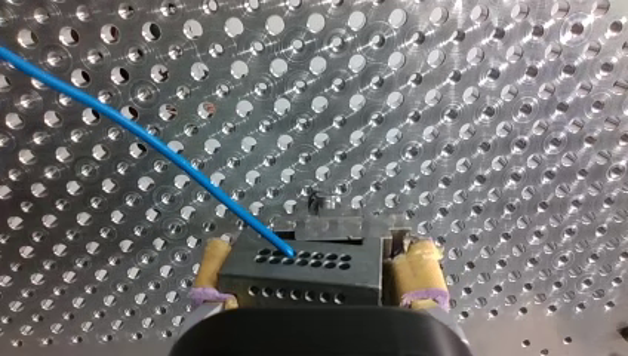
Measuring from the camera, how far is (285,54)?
0.22 metres

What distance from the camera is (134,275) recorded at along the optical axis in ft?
0.90

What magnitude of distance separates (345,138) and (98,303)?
18.8cm

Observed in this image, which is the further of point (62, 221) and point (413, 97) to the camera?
point (62, 221)

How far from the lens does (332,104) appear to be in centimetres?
23.5

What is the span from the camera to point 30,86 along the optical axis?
0.22 m

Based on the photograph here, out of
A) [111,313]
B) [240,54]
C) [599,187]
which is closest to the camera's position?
[240,54]

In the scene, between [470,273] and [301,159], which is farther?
[470,273]

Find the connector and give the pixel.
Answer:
(296, 287)

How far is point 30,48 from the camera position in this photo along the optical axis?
0.708 feet

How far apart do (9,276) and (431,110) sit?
10.60 inches

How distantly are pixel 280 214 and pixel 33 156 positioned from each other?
0.14m

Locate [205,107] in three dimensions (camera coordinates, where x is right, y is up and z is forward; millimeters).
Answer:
(-58, 43, 232)

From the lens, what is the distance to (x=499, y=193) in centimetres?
26.2

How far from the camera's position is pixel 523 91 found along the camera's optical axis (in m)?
0.24

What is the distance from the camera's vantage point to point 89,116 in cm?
23.2

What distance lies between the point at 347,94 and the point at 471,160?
3.21 inches

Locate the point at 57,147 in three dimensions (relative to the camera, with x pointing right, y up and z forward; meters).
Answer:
(-0.138, 0.023, 0.239)
